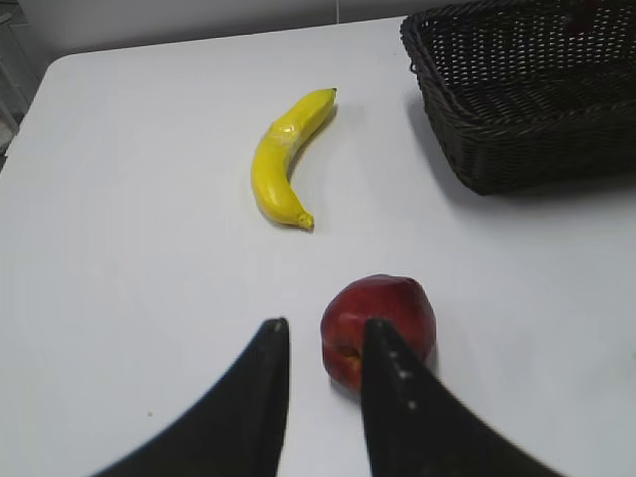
Seen from the camera, the red fruit at 384,298 lies at a depth of 30.6 centimetres.
The front-to-back separation from the point at 620,374 back to the point at 152,242 is 10.0 centimetres.
The camera is separated from the point at 180,364 by 35.9 centimetres.
By my estimate, the point at 318,346 is 36.0 centimetres from the camera.
Looking at the point at 523,168 and the point at 285,10, the camera sits closer to the point at 523,168.
The distance from the camera to the point at 55,146 is 52.3 centimetres.
